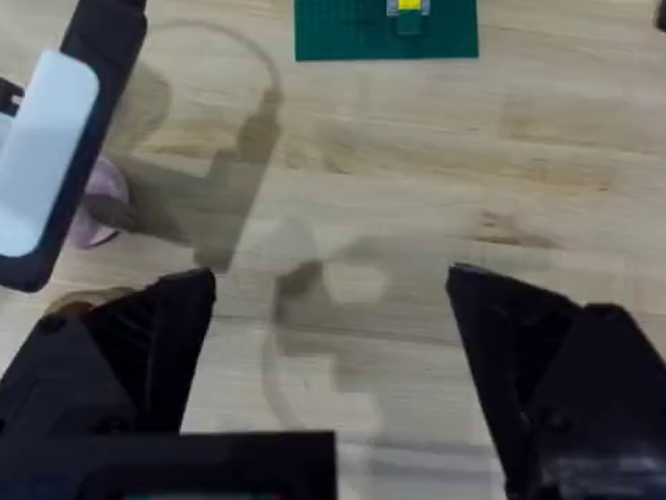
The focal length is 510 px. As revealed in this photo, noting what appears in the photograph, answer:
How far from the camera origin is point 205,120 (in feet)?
1.43

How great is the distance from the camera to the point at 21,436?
108 mm

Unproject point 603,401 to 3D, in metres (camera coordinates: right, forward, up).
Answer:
(0.061, 0.116, -0.034)

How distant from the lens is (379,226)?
43.6 cm

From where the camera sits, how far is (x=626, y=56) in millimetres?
451

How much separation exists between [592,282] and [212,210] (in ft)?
1.08

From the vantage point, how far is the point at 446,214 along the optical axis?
1.438 ft

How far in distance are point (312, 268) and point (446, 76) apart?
0.20 metres

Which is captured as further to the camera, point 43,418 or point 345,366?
point 345,366

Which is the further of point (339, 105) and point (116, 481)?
point (339, 105)

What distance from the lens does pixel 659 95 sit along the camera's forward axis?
44.9 cm

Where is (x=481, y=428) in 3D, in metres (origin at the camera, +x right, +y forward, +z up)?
(0.123, 0.429, -0.149)

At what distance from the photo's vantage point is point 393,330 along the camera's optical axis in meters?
0.43

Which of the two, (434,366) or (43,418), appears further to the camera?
(434,366)

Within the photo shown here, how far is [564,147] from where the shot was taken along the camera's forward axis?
44.4cm

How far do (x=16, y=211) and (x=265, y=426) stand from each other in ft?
0.94

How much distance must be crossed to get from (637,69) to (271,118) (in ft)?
1.07
